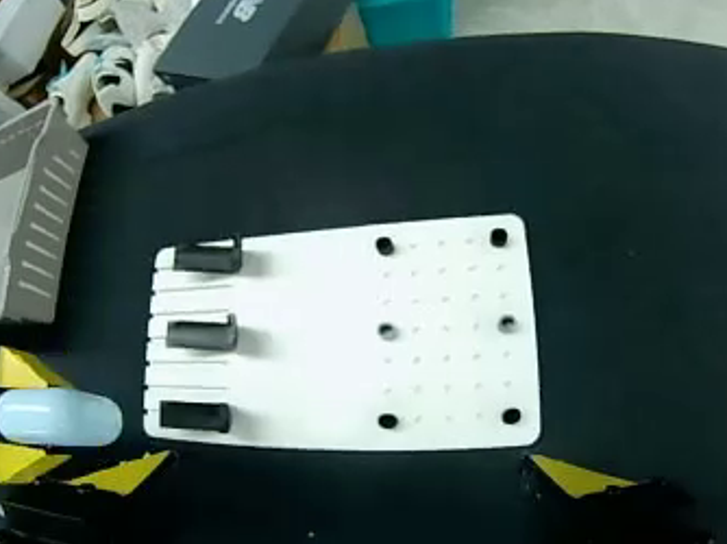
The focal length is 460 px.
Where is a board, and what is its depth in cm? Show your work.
Pixel: (427, 312)
Endpoints: (333, 229), (344, 450)
Size in pixels = sqrt((344 - 333)**2 + (450 - 229)**2) = 221 px
Physical size ~ 15.9 cm
Depth = focal length * physical size / size in pixels = 460 * 15.9 / 221 = 33.1 cm
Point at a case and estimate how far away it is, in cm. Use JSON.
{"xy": [64, 418], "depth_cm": 14.3}
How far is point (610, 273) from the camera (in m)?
0.290
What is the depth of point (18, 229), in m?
0.350
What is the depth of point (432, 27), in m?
1.094
